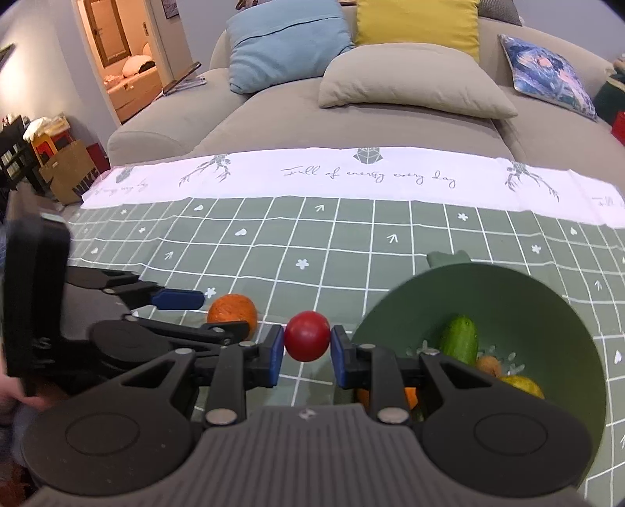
Question: Need depth of the beige cushion at (410,82) from the camera.
Answer: About 0.51 meters.

Question: What's nearer the camera in this picture, the yellow cushion at (417,23) or the beige sofa at (352,125)?
Answer: The beige sofa.

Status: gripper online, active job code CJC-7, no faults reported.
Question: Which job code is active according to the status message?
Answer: CJC-7

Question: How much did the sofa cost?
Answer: The photo can't tell me that.

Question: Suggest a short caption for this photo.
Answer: Gripper sorting produce at a table

Question: What is the depth value of the green bowl at (547,312)?
Answer: About 0.17 meters.

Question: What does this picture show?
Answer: A black gripper holds a small round red item over a table with a green checked cloth, beside a green bowl of produce, with a sofa and cushions behind.

